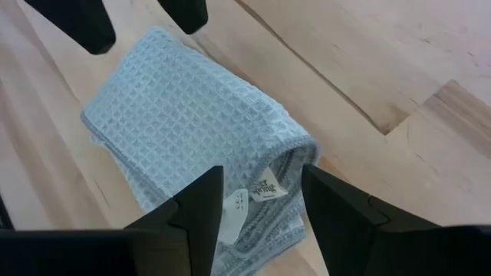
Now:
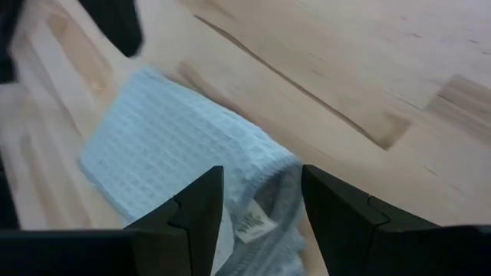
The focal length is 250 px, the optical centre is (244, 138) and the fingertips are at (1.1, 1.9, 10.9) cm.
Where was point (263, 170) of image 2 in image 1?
[284, 143]
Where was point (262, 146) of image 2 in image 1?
[284, 123]
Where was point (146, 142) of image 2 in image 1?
[163, 106]
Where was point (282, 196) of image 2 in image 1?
[292, 167]
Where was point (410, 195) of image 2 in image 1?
[398, 173]
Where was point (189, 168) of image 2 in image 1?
[208, 134]
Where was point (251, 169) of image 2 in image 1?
[272, 139]
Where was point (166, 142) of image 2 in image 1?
[185, 108]
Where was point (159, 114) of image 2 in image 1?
[179, 80]
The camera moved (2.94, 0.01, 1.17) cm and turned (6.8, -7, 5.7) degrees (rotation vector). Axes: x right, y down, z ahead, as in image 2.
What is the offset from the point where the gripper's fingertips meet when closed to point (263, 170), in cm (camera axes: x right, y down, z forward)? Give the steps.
Match in image 1: (284, 143)
Lens distortion: small
Corrected for the turn = (284, 143) rotated by (-6.8, 7, -5.7) degrees = (318, 168)
Shift in x = 318 - 263 = 55 px
Pixels from centre = 318 - 244 = 74 px
Depth = (focal length × move right - pixels from centre × move ahead) / shift = (250 × 2.94 - 74 × 1.17) / 55 = (735 - 86.58) / 55 = 648.42 / 55 = 11.8 cm
Right of the camera = (x - centre x) × depth / focal length = (263 - 244) × 11.8 / 250 = 0.9 cm
Down from the camera = (y - centre y) × depth / focal length = (170 - 138) × 11.8 / 250 = 1.5 cm
Offset = (right, down, depth) - fingertips = (0.9, 1.5, 11.8) - (1.1, 1.9, 10.9) = (-0.2, -0.4, 0.9) cm
Between the fingers? maybe
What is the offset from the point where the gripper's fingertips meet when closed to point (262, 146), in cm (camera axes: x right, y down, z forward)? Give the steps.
Match in image 1: (284, 123)
Lens distortion: small
Corrected for the turn = (284, 123) rotated by (-6.8, 7, -5.7) degrees = (316, 147)
Shift in x = 316 - 262 = 54 px
Pixels from centre = 316 - 244 = 72 px
Depth = (focal length × move right - pixels from centre × move ahead) / shift = (250 × 2.94 - 72 × 1.17) / 54 = (735 - 84.24) / 54 = 650.76 / 54 = 12.1 cm
Right of the camera = (x - centre x) × depth / focal length = (262 - 244) × 12.1 / 250 = 0.9 cm
Down from the camera = (y - centre y) × depth / focal length = (146 - 138) × 12.1 / 250 = 0.4 cm
Offset = (right, down, depth) - fingertips = (0.9, 0.4, 12.1) - (1.1, 1.9, 10.9) = (-0.2, -1.5, 1.2) cm
Between the fingers? no
